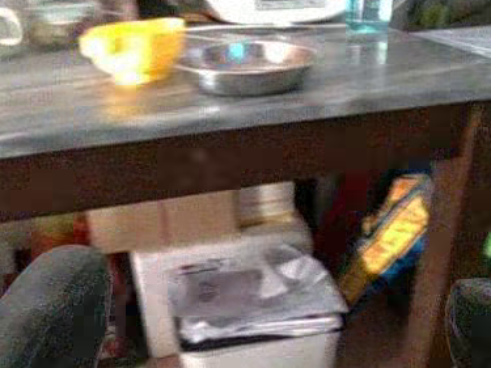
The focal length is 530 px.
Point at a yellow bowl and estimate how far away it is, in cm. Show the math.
Position in the image: (138, 53)
Endpoints: (88, 57), (182, 48)
Size in pixels = √((182 − 88)² + (57 − 48)²) = 94 px
Actual size ≈ 10.6 cm
Distance from the camera = focal length × actual size ÷ size in pixels = 530 × 10.6 ÷ 94 = 59.8 cm
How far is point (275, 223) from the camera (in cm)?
119.1
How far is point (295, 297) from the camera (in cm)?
102.6
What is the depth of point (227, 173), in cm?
58.5
